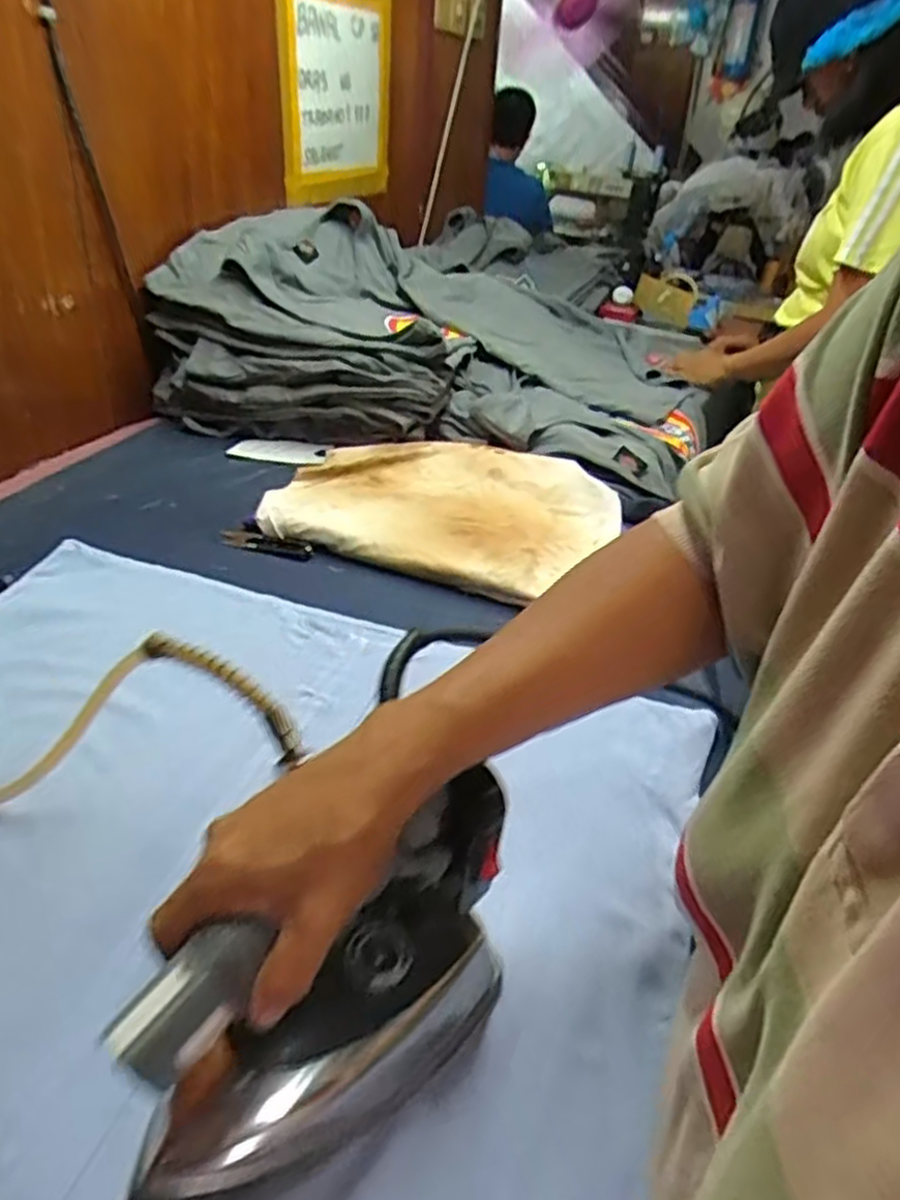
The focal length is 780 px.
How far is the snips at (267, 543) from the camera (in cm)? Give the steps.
Endpoints: (222, 533), (313, 553)
Actual size ≈ 9.6 cm
Size in pixels = √((313 − 222)² + (553 − 533)²) = 93 px
Distance = focal length × actual size ÷ size in pixels = 780 × 9.6 ÷ 93 = 80.5 cm
